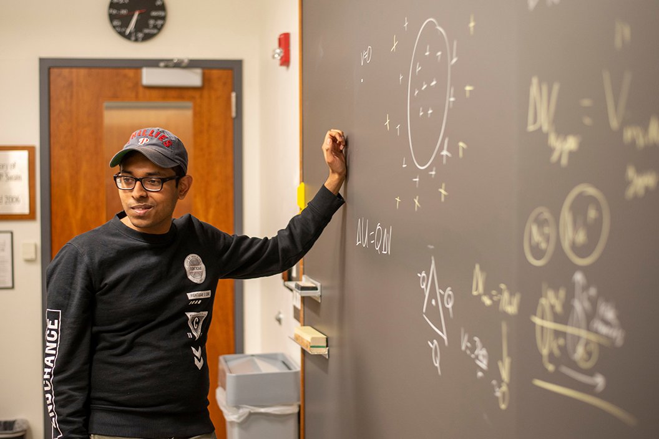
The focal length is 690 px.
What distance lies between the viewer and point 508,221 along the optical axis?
3.02ft

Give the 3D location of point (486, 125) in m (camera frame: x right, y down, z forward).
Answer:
(0.22, -0.13, 0.97)

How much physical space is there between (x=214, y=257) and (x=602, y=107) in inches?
49.2

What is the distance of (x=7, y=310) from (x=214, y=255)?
2.27 m

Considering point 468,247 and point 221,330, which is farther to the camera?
point 221,330

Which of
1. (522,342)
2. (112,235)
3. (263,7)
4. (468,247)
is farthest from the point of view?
(263,7)

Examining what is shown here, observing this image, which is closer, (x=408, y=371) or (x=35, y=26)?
(x=408, y=371)

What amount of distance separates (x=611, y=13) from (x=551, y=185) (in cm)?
20

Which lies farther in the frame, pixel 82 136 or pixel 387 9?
pixel 82 136

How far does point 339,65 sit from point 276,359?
1387 millimetres

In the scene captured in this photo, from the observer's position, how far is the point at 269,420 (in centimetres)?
240

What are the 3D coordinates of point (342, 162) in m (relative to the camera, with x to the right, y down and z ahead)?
(0.03, -0.15, 1.79)

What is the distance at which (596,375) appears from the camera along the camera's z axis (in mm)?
733

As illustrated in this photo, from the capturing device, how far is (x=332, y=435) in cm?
196

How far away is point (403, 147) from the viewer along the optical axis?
1.34 meters

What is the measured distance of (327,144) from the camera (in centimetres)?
179

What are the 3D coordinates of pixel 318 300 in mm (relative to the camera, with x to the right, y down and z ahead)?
(-33, 248, 2119)

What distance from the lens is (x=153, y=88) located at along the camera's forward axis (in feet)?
11.9

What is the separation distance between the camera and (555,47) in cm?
80

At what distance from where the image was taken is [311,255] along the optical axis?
2.23m

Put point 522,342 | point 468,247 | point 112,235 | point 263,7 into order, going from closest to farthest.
point 522,342 → point 468,247 → point 112,235 → point 263,7

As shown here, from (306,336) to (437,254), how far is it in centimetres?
99

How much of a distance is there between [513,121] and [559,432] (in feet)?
1.27
